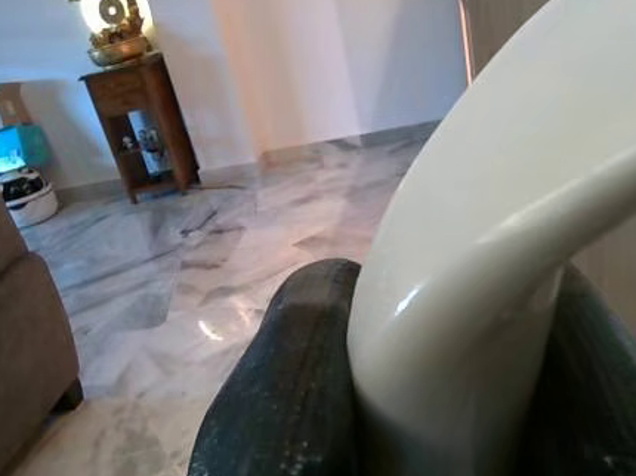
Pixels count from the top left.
Please tell me the depth of point (x=584, y=241) as seen from the camera. Measure in metres. Answer in a sentence.
It's 0.060 meters away.

I'd like the distance from the camera to point (x=193, y=473). Measure in metres. Answer in a sentence.
The camera is 0.060 meters from point (x=193, y=473).

Is it more than 0.13 meters from the camera to point (x=376, y=454)? Yes or no?
no

Range to point (x=466, y=445)? Measure in metres. Tell me briefly.
About 0.062 meters from the camera.

Give the depth of point (x=440, y=433) relative to the camera. Measure in metres. Tell me briefly.
Depth: 0.060 meters.

Checking: how far is point (x=508, y=453) from my camera right now? Measure in metres. Tell me briefly.
Somewhere near 0.065 meters.

